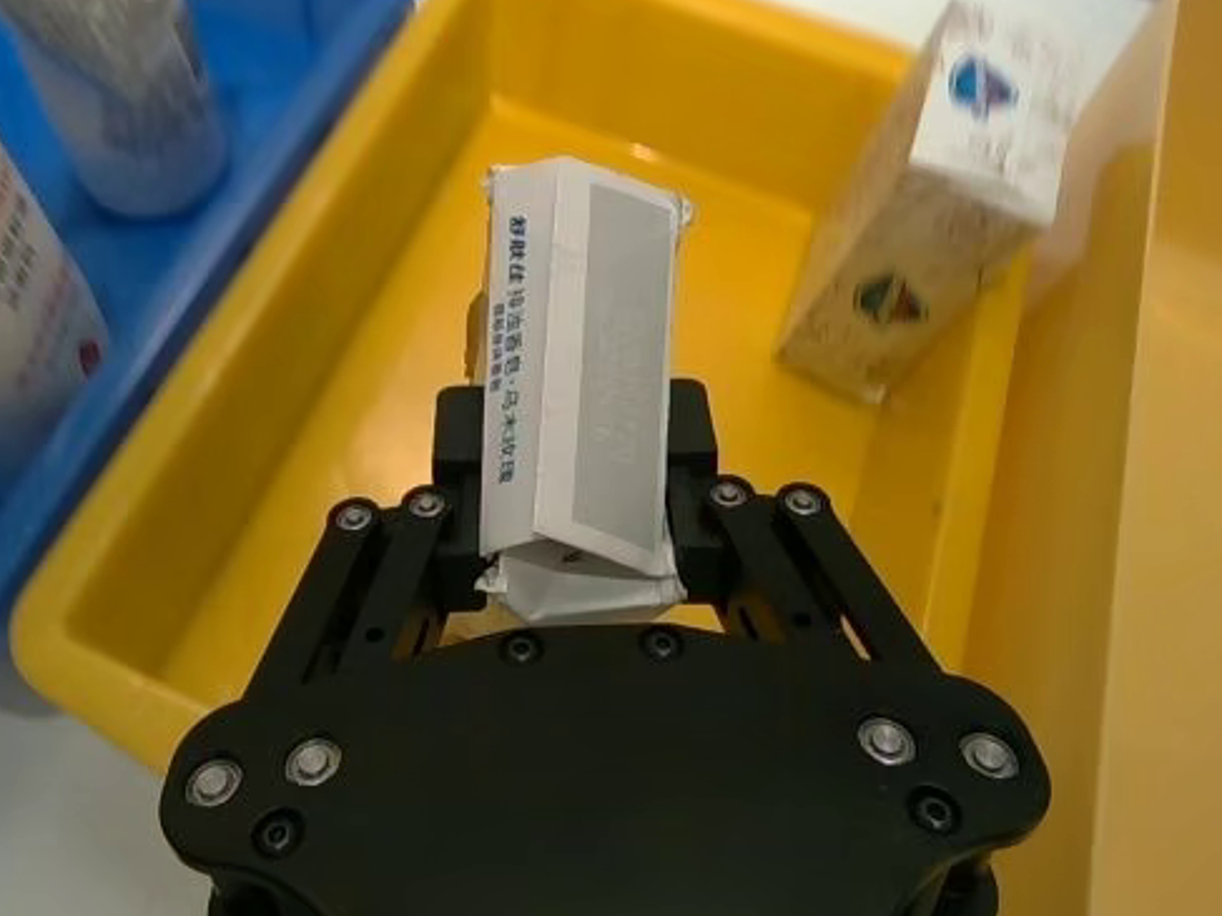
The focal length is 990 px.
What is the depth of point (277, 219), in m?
0.23
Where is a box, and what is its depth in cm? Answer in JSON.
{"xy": [957, 179], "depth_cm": 21.6}
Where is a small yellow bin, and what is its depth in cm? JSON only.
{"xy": [555, 46], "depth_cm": 30.8}
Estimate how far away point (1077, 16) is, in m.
0.40
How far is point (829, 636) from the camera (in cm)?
13.4
